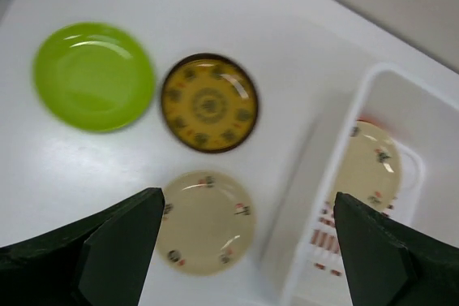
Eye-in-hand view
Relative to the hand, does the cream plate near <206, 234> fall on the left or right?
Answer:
left
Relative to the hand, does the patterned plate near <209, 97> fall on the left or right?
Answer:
left
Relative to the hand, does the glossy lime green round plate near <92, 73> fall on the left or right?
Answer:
left
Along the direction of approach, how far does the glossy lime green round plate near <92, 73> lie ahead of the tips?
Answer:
approximately 28.7 cm
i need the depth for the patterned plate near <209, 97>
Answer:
approximately 48.5 cm
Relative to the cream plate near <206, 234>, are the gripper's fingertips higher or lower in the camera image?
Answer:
higher
